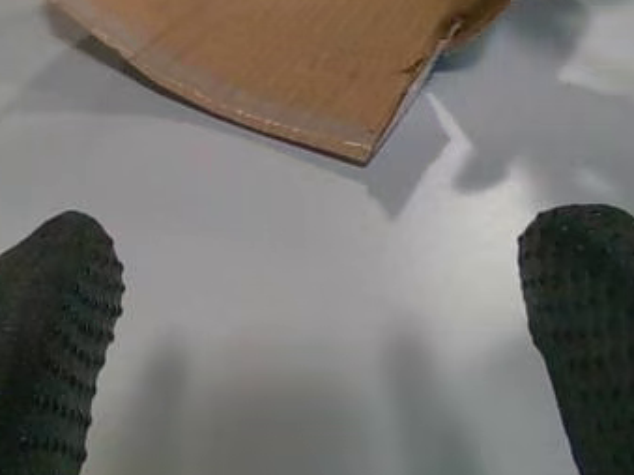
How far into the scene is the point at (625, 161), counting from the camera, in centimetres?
Its depth is about 23.5 cm.
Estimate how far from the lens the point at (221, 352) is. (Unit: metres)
It's about 0.212 m away.
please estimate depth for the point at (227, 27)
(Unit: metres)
Somewhere near 0.296 m.
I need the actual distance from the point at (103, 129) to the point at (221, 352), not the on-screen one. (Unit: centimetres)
~11.2 cm
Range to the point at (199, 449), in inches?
7.7 in, roughly.
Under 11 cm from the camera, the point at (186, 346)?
no
